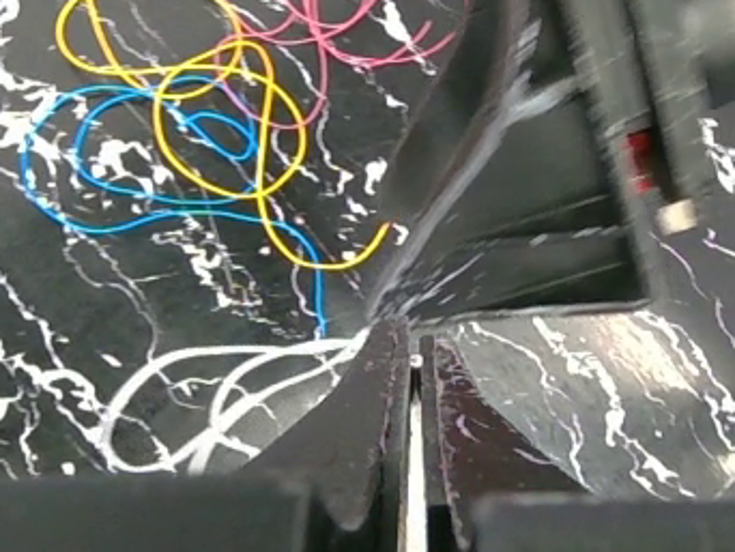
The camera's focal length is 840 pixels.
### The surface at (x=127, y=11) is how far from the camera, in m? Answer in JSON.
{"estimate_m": 0.504}

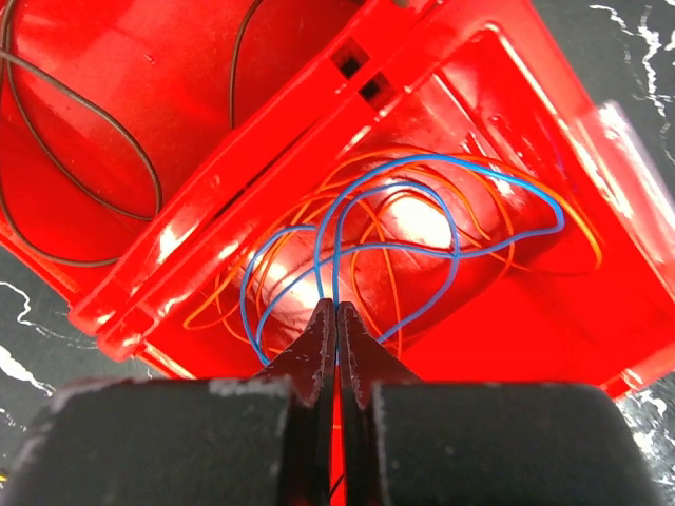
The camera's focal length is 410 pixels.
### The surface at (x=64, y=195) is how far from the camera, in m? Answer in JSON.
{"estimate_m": 0.171}

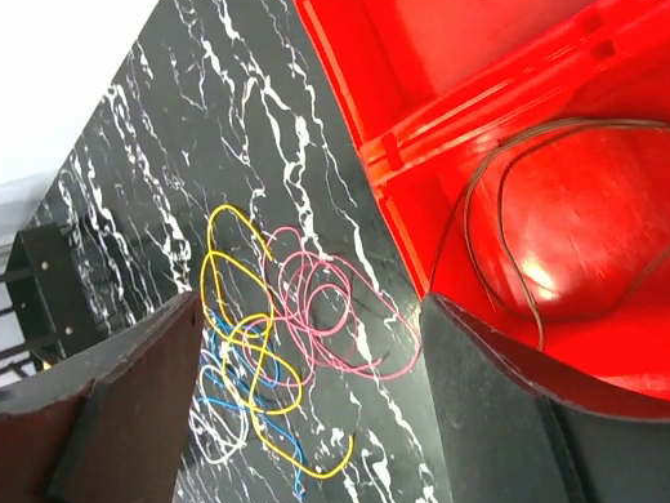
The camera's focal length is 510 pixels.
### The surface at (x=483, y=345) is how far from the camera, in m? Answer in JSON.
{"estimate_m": 0.101}

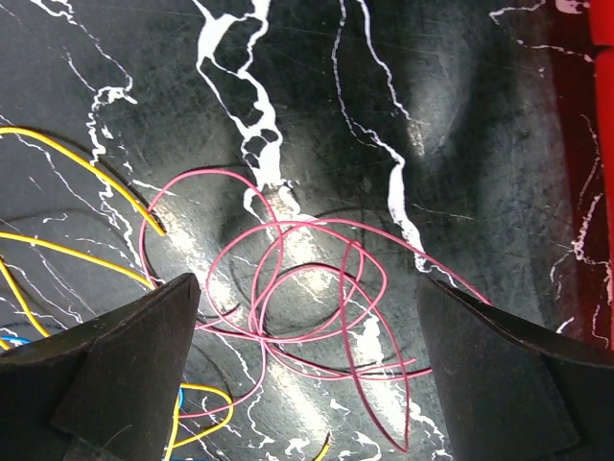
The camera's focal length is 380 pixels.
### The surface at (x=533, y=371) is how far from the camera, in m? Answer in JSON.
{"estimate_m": 0.072}

